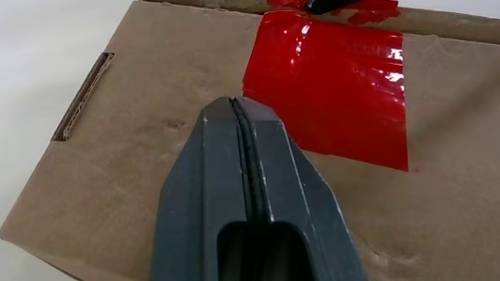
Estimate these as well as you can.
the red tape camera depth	112 mm
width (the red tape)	47 mm
